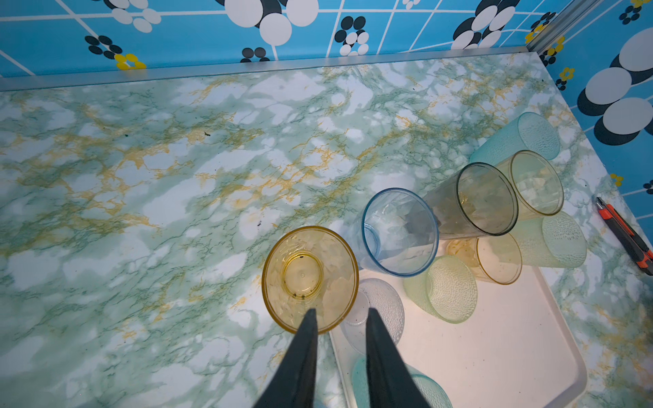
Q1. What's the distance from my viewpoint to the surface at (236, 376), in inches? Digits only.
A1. 10.8

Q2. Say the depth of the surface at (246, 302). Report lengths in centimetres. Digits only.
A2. 30.0

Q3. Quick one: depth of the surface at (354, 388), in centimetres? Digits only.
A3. 28.9

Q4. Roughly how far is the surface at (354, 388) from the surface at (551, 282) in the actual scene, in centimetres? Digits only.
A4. 39.1

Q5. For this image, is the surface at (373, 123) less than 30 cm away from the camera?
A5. No.

